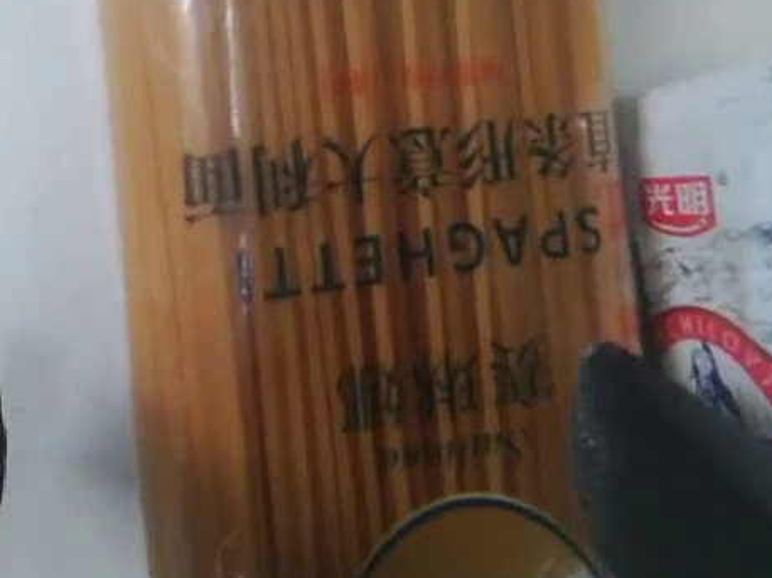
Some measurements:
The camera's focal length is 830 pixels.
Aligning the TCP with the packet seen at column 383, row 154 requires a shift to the right.
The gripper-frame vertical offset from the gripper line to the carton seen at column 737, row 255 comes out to 1.3 cm up.
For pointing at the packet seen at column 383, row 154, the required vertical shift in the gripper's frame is up.
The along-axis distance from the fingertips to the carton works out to 2.2 cm.
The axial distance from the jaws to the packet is 2.0 cm.
